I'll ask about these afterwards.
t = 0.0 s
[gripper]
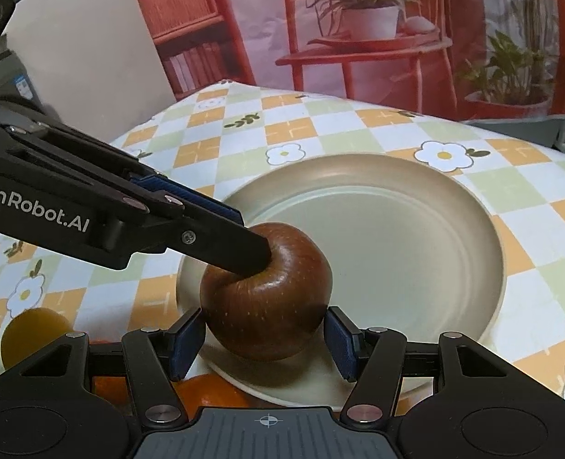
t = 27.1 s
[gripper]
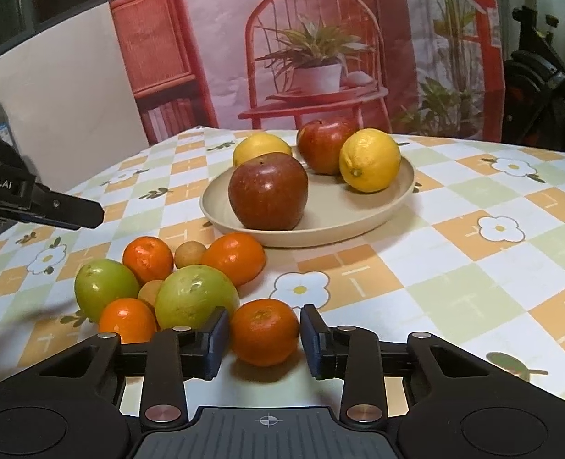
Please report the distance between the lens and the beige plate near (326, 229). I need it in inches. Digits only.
8.7
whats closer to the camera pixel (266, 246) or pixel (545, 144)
pixel (266, 246)
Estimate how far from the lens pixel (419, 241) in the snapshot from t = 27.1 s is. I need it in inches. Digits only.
9.3
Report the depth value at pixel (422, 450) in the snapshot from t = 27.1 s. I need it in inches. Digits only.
1.8
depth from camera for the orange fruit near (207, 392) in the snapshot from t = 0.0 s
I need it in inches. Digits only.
5.4
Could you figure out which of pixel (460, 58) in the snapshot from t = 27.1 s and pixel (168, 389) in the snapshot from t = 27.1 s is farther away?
pixel (460, 58) in the snapshot from t = 27.1 s
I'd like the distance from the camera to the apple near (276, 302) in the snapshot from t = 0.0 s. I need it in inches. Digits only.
4.9
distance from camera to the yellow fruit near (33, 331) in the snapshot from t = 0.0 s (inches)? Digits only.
6.5
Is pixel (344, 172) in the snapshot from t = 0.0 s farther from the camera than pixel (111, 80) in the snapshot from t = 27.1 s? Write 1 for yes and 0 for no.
0
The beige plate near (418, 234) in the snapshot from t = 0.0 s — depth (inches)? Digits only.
8.4
